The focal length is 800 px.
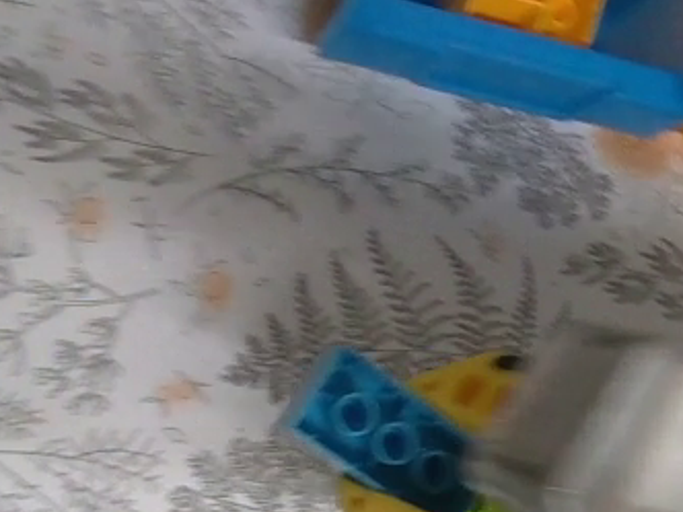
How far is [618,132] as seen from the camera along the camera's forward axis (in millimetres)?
394

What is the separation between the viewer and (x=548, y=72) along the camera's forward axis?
1.053 feet

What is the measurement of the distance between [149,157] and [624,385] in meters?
0.218

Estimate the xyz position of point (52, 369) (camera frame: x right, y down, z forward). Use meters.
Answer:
(-0.110, 0.043, 0.291)

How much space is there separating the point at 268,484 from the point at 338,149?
0.465 ft

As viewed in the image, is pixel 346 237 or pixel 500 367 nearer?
pixel 500 367

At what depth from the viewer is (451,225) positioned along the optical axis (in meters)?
0.357

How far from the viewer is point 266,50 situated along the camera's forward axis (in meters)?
0.341

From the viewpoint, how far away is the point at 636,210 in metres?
0.390

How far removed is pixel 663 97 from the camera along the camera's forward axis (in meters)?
0.333

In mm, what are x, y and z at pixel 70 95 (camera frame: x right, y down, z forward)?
(-107, -63, 310)

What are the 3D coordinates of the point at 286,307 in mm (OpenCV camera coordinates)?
(-23, 21, 327)

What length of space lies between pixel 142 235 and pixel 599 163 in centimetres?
21.2

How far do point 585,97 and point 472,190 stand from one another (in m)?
0.058

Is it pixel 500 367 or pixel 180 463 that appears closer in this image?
pixel 500 367

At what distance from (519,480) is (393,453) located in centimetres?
10.5

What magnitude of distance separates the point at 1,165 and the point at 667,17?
0.904 feet

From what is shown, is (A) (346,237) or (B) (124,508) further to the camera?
(A) (346,237)

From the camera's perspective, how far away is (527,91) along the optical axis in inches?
13.15

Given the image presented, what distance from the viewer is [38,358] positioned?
29.0cm

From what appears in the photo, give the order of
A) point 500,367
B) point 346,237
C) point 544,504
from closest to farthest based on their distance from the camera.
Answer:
1. point 544,504
2. point 500,367
3. point 346,237

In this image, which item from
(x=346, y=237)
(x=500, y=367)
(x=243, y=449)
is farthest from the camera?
(x=346, y=237)

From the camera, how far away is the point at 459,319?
1.154 ft
